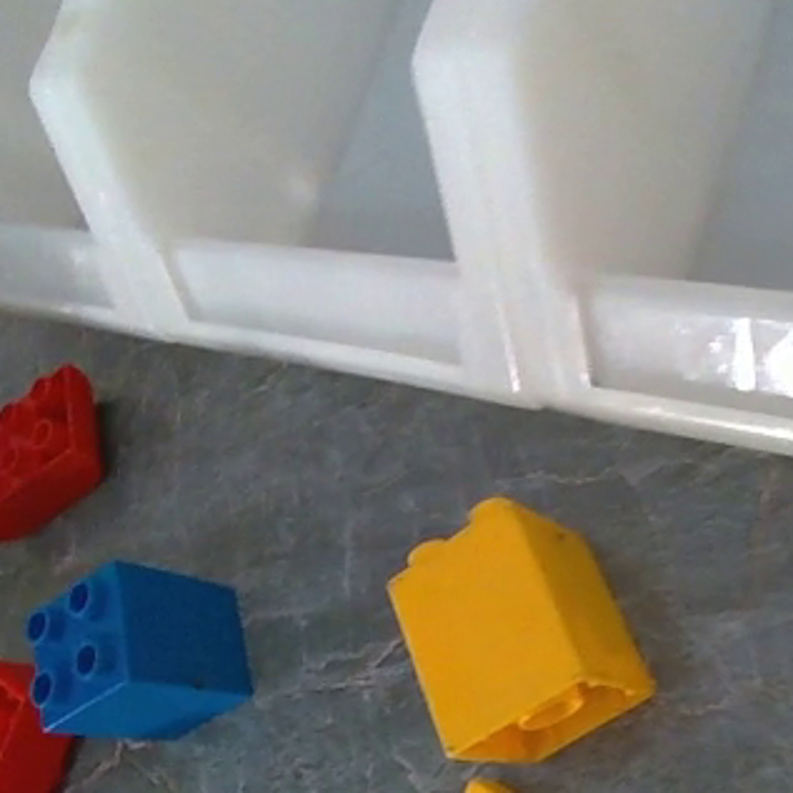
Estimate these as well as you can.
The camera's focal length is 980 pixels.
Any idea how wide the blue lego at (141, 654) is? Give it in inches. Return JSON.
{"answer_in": 1.9}

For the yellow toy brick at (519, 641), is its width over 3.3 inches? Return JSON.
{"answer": false}

